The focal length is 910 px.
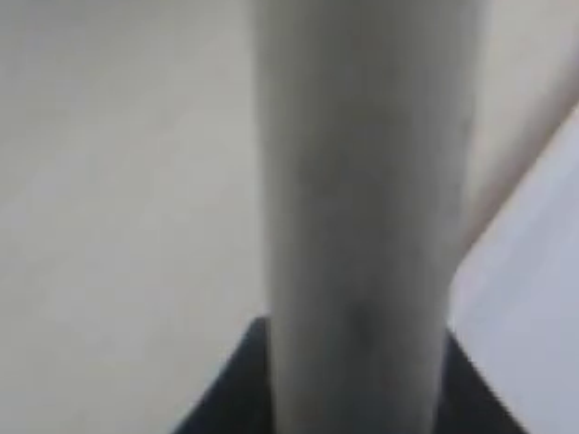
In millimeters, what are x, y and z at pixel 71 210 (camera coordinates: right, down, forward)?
(-51, -2, 218)

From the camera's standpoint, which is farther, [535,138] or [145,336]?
[145,336]

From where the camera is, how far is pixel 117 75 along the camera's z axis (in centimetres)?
21.0

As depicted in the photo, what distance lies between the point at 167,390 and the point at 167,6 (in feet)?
0.29

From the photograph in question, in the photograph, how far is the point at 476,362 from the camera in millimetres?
211

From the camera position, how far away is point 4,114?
216mm

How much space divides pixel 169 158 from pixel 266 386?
4.80 inches

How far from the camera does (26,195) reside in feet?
0.72

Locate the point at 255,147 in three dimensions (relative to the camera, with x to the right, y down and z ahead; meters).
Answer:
(-0.008, -0.016, 0.208)

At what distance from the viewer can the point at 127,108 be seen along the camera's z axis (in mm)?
212

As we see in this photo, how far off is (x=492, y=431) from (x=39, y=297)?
15.5cm

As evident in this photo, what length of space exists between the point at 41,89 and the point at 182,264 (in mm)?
52

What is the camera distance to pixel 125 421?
22.6cm

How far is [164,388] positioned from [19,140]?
6.7 cm

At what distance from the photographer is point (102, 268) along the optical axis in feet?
0.72

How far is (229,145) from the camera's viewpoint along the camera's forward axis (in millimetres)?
210

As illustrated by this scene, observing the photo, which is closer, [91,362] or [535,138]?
[535,138]

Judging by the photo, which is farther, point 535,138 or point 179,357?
point 179,357

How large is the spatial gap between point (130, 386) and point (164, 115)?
65 mm

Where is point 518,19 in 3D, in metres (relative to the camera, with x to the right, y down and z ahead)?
(0.051, -0.044, 0.196)

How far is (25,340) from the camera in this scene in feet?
0.74
